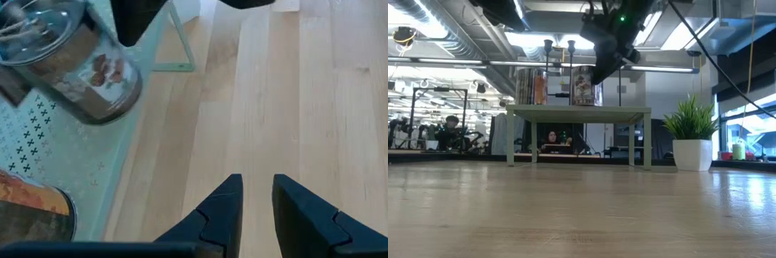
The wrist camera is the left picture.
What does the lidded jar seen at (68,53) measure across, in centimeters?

7.0 cm.

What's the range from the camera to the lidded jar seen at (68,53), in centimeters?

19.9 cm.

